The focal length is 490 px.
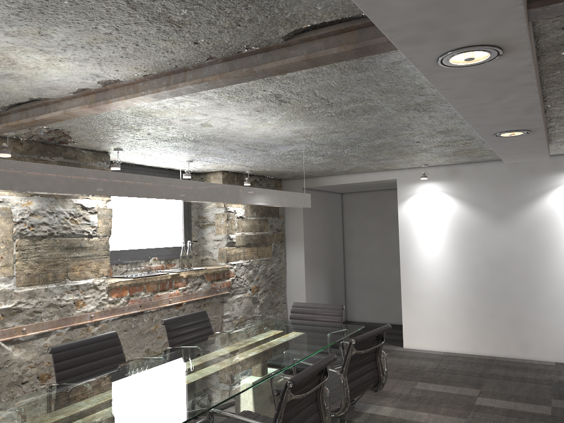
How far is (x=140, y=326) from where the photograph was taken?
4306 millimetres

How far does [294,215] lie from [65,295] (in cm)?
349

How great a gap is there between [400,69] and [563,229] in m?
3.82

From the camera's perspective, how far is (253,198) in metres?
3.21

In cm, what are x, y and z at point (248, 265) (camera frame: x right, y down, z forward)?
(-40, 65, 585)

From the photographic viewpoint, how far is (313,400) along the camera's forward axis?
2.39 metres

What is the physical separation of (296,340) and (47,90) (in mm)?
2122

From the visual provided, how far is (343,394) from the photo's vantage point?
2710 mm

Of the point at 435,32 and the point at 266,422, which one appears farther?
the point at 266,422

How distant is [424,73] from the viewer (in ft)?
5.91

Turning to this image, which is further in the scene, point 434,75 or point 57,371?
point 57,371

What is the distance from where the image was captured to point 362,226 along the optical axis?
298 inches

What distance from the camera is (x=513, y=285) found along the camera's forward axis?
17.3 ft

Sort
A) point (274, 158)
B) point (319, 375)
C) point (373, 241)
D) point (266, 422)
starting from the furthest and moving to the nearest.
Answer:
point (373, 241), point (274, 158), point (266, 422), point (319, 375)

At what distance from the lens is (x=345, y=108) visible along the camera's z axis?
2.86 metres

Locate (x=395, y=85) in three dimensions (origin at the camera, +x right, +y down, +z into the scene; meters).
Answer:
(0.56, -0.62, 2.42)

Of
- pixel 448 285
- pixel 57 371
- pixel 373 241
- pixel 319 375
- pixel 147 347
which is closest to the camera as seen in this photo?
pixel 319 375

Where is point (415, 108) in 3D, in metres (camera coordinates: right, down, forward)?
(0.80, -0.61, 2.91)

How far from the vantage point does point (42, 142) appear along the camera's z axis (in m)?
3.60

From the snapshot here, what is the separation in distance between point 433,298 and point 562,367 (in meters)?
1.42

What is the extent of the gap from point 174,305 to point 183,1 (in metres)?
3.65

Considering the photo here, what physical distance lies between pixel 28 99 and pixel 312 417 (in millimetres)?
2124

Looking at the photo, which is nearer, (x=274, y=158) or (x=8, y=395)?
(x=8, y=395)
